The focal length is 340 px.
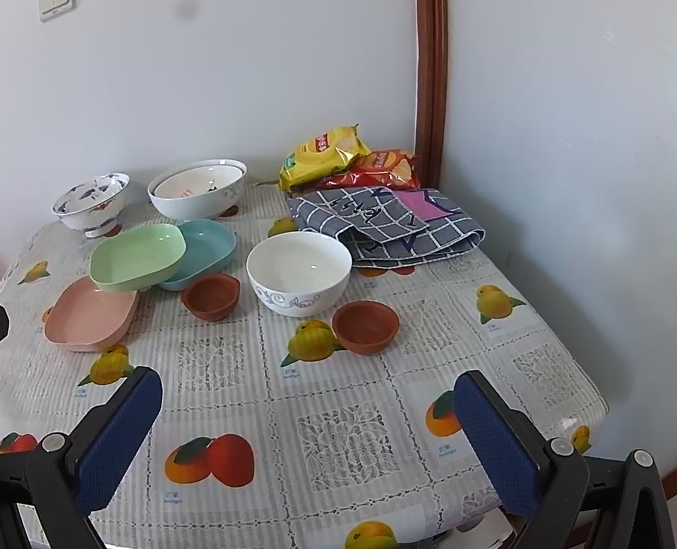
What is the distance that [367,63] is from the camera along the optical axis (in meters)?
0.663

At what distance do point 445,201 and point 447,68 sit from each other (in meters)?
0.359

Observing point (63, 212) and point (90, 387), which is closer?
point (90, 387)

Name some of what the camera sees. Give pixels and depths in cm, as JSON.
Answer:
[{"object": "white bowl", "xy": [299, 273], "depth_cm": 43.9}]

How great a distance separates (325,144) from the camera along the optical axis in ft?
2.076

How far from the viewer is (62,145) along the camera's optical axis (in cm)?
54.3

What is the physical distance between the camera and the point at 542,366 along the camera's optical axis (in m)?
0.339

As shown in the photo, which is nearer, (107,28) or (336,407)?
(336,407)

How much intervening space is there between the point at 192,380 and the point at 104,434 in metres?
0.288

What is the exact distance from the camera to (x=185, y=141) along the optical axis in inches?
25.51

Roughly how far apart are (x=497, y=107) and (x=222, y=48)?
0.558 metres

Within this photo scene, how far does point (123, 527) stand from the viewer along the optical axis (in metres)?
0.190

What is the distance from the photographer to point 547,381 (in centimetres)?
32.3

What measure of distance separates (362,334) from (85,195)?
661 mm

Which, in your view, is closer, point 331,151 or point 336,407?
point 336,407

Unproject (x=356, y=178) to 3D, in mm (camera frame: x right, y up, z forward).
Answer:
(37, 184, 638)

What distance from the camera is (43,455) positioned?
4.8cm

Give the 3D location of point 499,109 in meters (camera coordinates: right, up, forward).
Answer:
(0.313, 0.312, 0.549)
